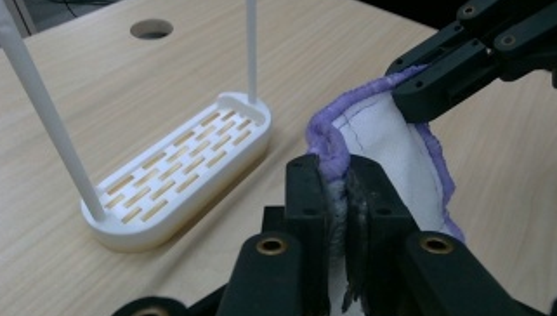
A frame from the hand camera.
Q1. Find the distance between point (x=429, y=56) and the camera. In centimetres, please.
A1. around 15.7 centimetres

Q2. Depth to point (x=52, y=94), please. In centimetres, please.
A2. around 36.6 centimetres

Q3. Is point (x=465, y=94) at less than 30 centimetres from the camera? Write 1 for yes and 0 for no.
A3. 1

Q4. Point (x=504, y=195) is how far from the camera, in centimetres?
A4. around 31.0 centimetres

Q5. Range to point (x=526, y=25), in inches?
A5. around 5.4 inches

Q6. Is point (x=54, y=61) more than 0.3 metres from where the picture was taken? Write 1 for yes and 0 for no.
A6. 1

